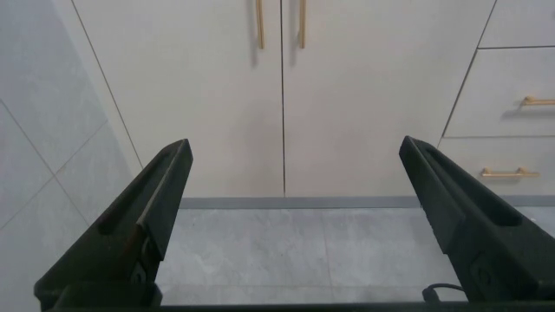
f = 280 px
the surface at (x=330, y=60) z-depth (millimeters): 571
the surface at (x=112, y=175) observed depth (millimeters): 693
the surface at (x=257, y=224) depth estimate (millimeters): 898
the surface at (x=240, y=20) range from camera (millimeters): 528
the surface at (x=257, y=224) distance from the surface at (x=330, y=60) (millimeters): 553
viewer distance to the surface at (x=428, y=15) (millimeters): 512
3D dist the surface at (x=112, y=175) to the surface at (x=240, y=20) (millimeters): 486
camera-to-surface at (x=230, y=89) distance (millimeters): 620
